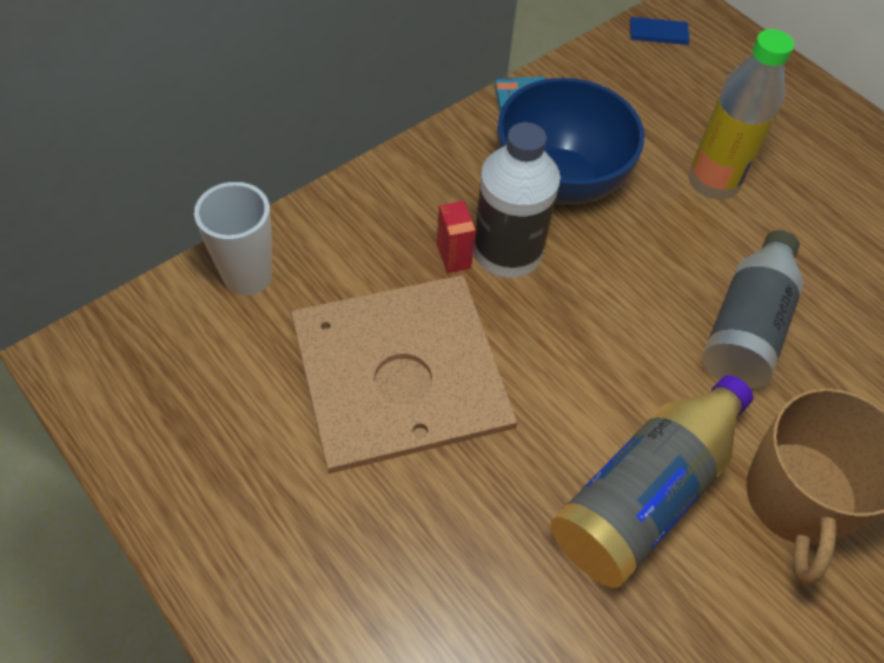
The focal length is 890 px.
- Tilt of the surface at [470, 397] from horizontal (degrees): 0
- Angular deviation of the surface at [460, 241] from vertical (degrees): 0
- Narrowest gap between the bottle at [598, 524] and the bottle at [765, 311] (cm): 2.0
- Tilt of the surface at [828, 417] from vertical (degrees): 5
